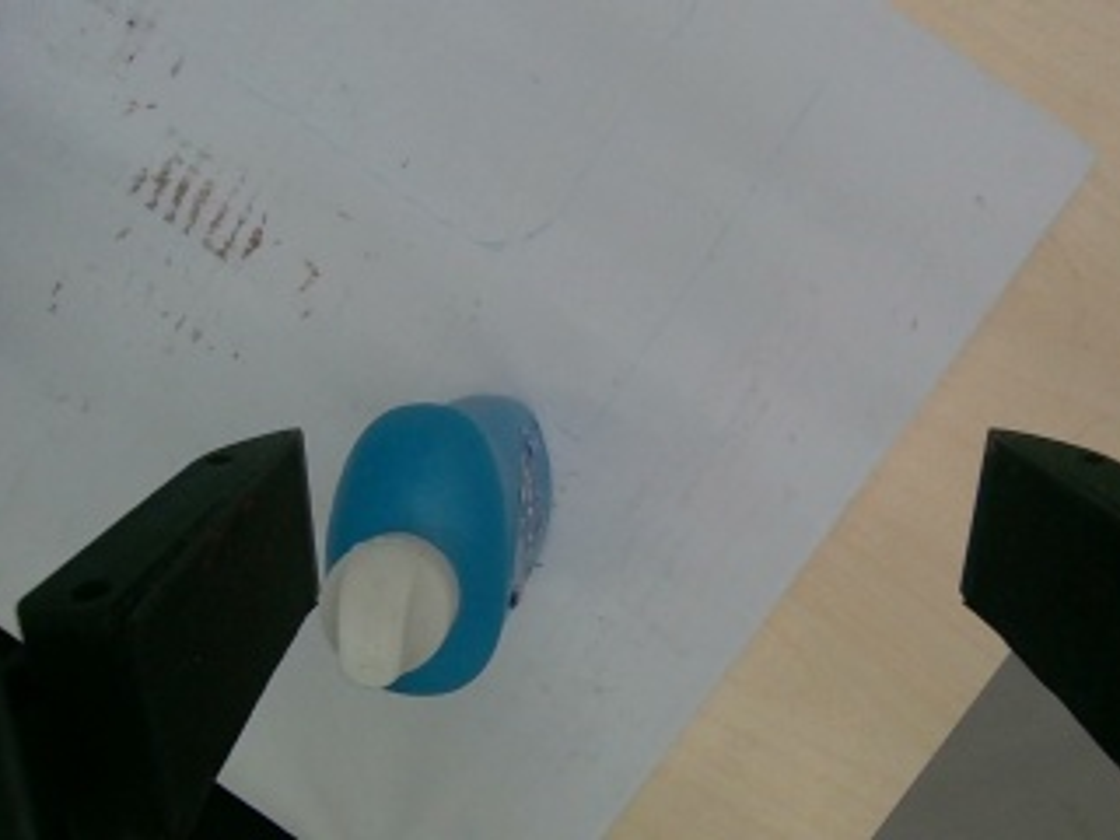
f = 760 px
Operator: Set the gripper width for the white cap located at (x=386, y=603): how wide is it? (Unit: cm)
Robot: 3.2 centimeters.
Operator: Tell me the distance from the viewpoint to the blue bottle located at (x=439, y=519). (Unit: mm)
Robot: 199 millimeters.
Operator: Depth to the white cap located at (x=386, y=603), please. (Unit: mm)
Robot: 180 millimeters.
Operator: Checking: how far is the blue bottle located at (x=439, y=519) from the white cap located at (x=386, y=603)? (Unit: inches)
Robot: 1.1 inches.
